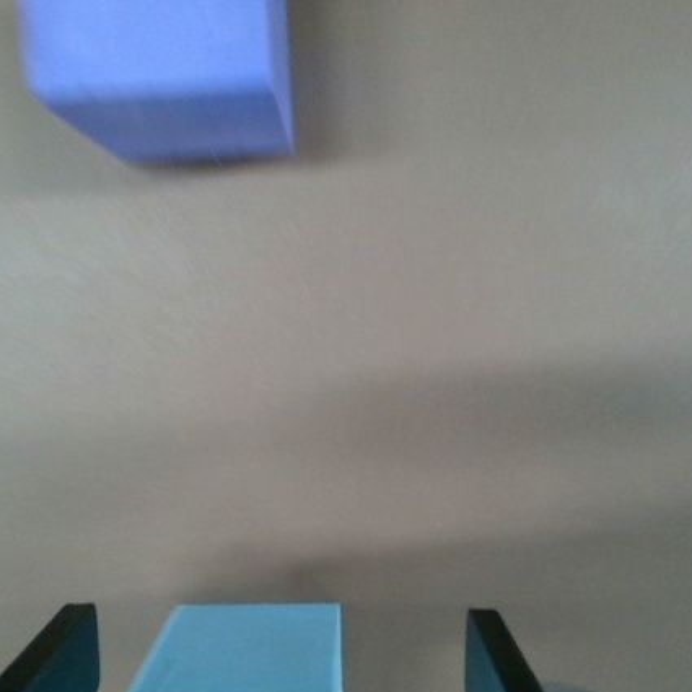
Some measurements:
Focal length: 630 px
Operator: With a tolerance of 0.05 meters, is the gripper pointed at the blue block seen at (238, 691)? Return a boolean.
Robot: True
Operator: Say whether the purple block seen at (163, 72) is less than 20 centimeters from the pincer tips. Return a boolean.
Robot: True
